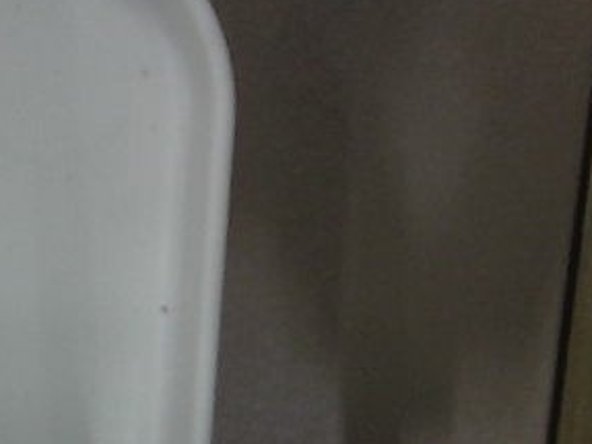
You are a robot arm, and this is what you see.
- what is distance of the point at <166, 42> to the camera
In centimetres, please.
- 14.7 cm
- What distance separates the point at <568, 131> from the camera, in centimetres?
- 16.4 cm
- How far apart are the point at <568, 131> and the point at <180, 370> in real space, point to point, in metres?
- 0.075 m
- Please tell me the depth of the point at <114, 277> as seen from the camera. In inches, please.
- 6.1 in
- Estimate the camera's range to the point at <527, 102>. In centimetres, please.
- 16.1 cm
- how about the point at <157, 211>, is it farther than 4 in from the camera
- yes
